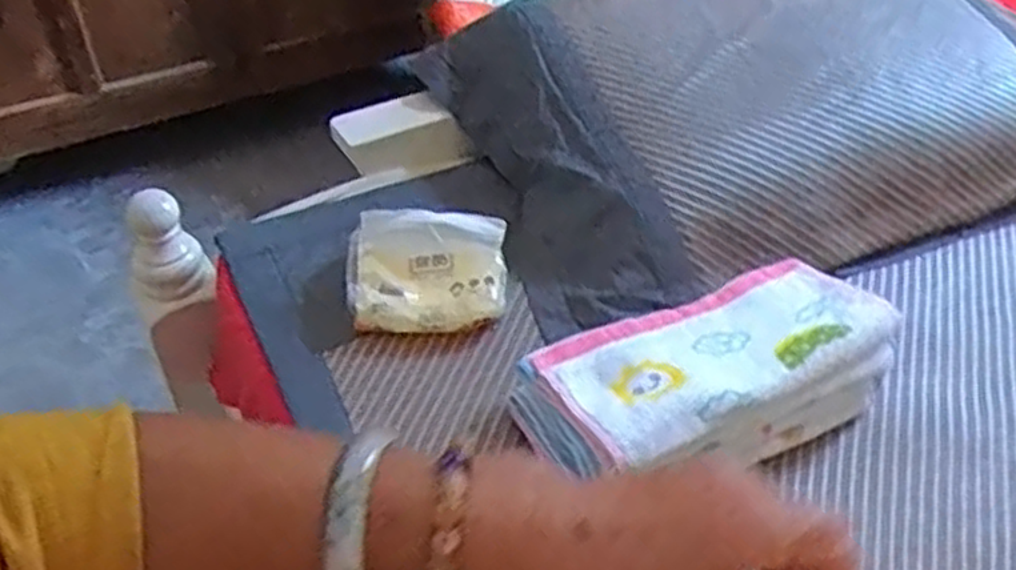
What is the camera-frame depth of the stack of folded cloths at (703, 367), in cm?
67.1
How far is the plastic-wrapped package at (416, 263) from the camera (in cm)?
74.3
